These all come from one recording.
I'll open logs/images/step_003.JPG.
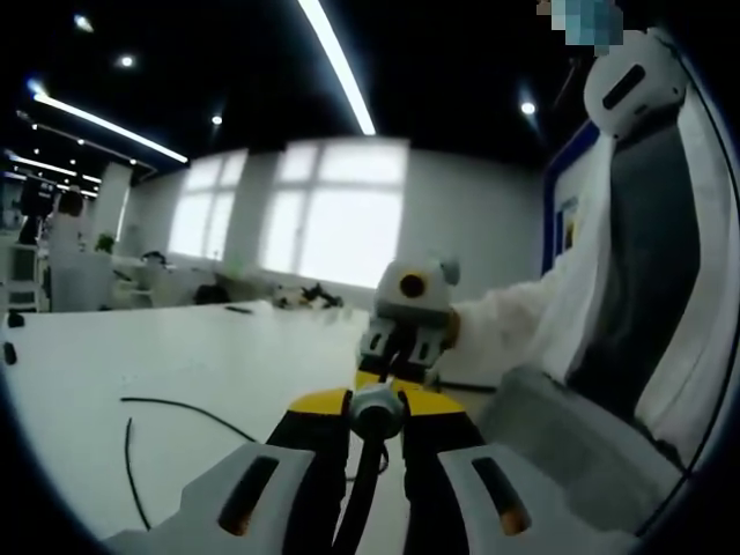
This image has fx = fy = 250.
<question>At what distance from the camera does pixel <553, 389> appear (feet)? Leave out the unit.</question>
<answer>0.6</answer>
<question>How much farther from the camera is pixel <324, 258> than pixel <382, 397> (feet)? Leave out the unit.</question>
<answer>8.3</answer>
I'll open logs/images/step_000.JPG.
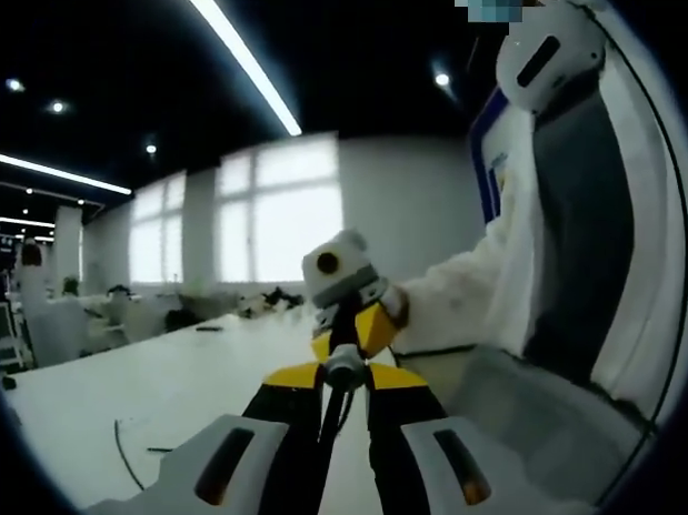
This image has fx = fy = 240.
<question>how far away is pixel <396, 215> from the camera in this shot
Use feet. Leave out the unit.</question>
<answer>8.1</answer>
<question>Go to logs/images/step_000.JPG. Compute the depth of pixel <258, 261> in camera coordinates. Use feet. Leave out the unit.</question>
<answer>8.5</answer>
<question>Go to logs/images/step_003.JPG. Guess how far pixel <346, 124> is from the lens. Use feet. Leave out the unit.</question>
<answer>8.4</answer>
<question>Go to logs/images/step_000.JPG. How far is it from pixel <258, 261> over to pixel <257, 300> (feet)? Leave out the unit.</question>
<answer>3.4</answer>
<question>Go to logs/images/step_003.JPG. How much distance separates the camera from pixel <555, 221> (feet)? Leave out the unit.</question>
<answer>6.4</answer>
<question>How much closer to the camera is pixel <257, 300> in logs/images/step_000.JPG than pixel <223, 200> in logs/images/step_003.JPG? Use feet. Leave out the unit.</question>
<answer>4.0</answer>
